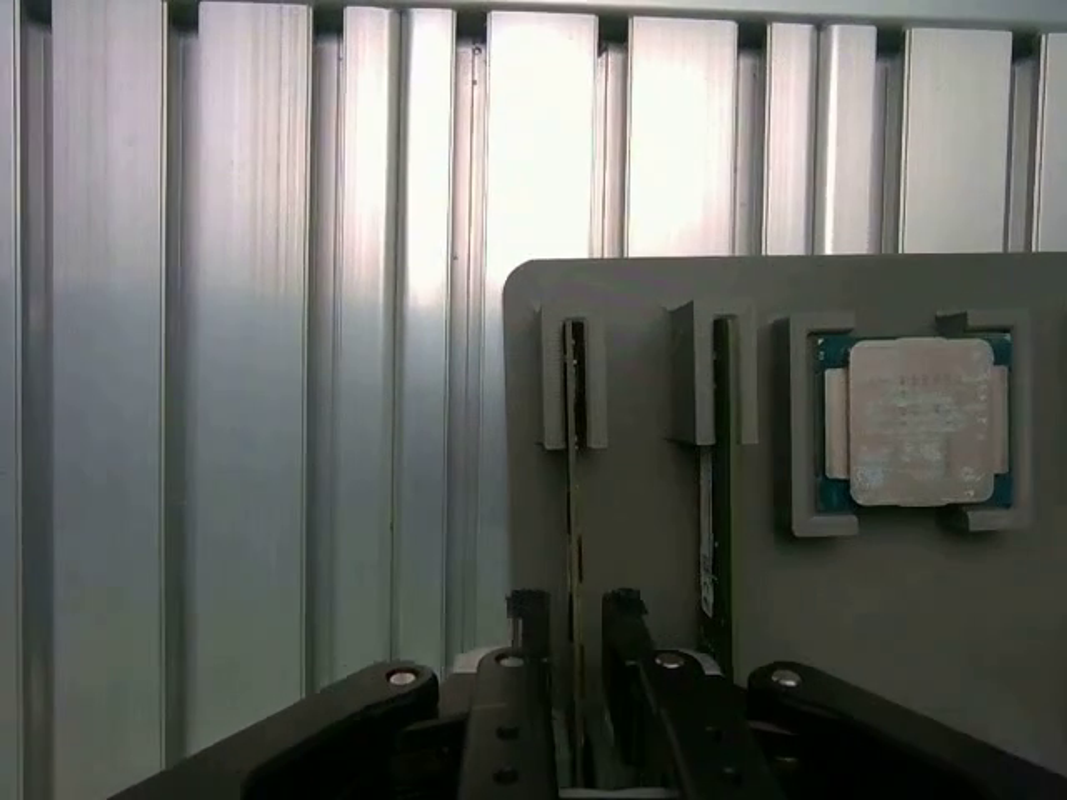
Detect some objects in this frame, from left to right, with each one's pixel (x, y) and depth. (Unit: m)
- CPU processor chip: [921, 412], 0.165 m
- gray plastic tray: [961, 622], 0.180 m

